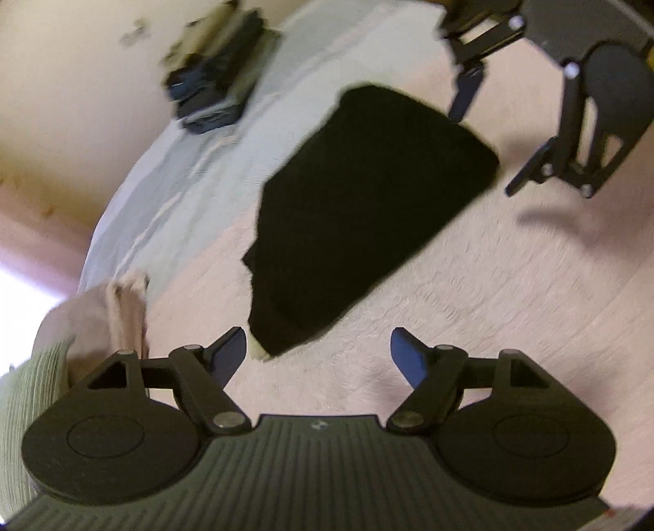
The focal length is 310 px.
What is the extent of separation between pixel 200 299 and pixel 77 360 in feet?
0.924

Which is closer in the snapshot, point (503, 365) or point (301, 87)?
point (503, 365)

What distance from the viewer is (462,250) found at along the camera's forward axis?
0.215 metres

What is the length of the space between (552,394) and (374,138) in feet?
1.003

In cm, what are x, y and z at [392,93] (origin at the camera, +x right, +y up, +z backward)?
(7.6, 21.1, -31.9)

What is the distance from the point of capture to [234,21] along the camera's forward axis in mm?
537

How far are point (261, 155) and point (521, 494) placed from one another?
504 mm

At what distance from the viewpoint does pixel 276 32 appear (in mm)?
638

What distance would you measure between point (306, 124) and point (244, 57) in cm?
37.1

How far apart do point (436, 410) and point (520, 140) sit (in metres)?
0.252

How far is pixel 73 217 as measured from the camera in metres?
1.583

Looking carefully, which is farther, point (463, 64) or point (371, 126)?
point (371, 126)

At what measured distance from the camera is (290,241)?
0.329 m

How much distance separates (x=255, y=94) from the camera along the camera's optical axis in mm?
609

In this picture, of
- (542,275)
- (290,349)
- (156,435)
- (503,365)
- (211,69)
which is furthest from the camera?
(211,69)

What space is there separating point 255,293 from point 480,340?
0.236 meters

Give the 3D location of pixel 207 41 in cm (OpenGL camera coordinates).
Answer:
(-27.2, 50.8, -49.8)

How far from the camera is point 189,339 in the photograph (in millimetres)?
395

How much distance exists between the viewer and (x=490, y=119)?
0.238 m

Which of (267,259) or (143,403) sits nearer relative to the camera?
(143,403)

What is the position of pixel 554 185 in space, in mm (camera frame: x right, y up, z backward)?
(175, 64, -181)

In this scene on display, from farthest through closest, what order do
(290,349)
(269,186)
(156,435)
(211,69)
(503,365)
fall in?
(211,69), (269,186), (290,349), (503,365), (156,435)

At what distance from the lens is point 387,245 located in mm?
257
